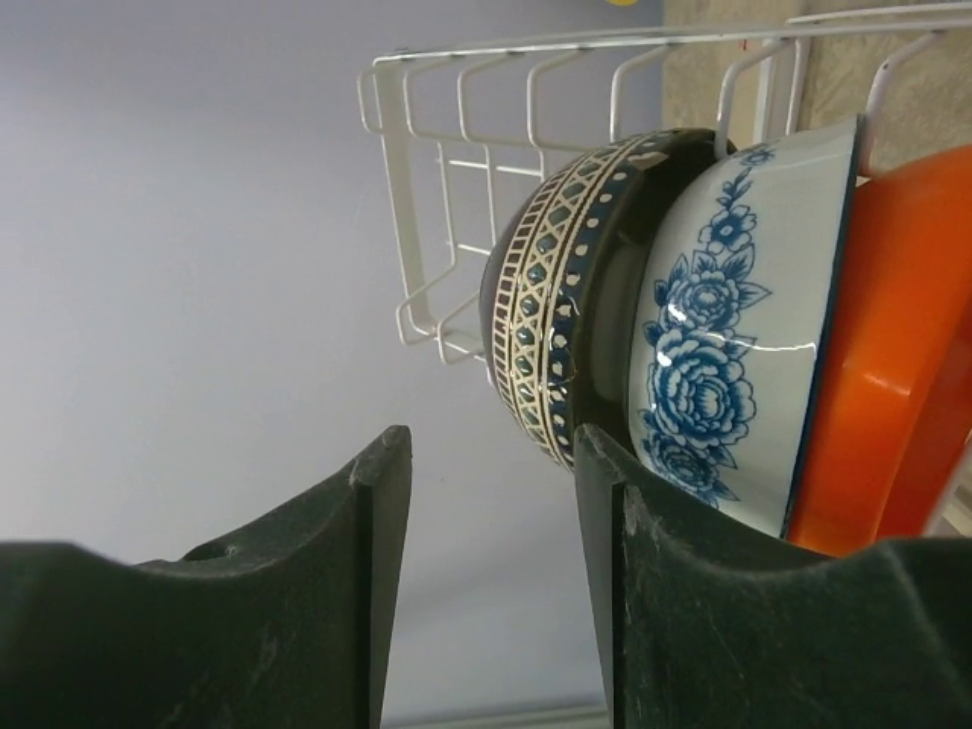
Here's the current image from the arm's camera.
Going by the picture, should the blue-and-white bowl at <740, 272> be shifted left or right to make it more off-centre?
right
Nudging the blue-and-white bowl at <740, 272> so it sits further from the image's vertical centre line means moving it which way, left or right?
right
